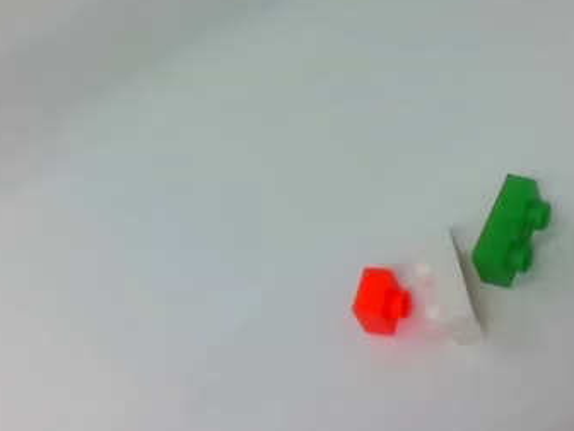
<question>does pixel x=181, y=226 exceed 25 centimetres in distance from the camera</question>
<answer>yes</answer>
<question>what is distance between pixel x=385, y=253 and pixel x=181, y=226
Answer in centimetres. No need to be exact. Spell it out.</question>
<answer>eight centimetres</answer>
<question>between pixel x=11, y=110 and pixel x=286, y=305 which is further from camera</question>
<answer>pixel x=11, y=110</answer>
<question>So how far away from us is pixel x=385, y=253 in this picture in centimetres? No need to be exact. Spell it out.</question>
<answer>thirty-four centimetres</answer>
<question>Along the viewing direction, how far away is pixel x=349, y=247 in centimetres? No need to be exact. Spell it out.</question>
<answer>thirty-five centimetres</answer>
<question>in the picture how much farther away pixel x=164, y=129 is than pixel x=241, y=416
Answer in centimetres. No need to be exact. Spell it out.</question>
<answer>nine centimetres</answer>
